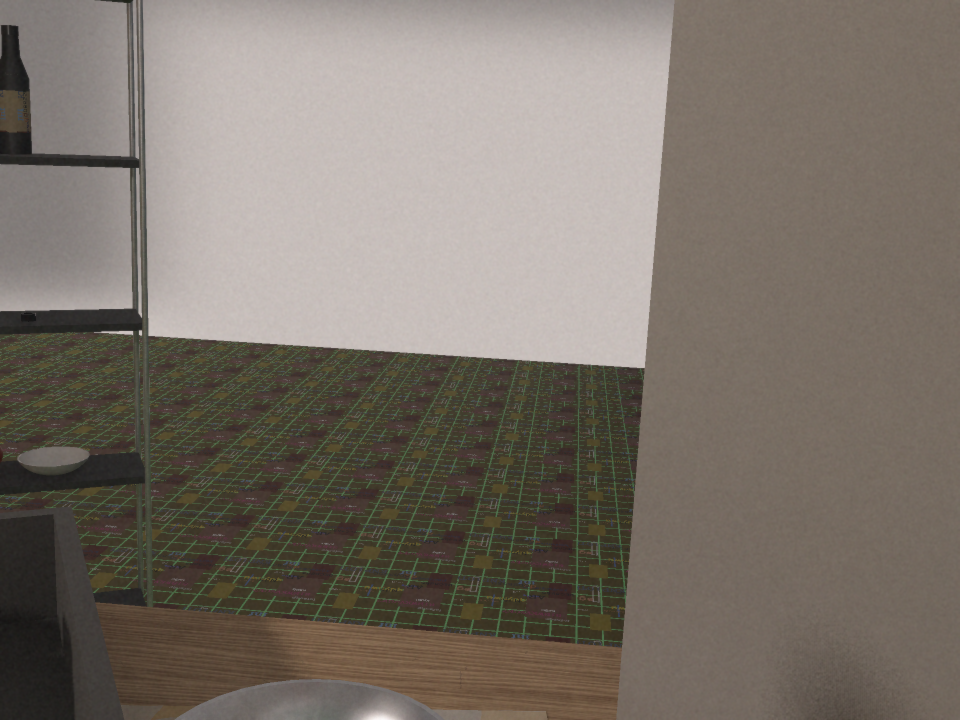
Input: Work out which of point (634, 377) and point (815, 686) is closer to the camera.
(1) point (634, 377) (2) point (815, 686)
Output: (2)
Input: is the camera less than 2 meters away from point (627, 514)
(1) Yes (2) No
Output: (2)
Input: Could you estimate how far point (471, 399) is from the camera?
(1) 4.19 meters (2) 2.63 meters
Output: (1)
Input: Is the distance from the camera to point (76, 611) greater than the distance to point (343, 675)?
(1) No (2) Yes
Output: (1)
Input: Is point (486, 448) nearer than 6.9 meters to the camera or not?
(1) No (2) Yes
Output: (2)
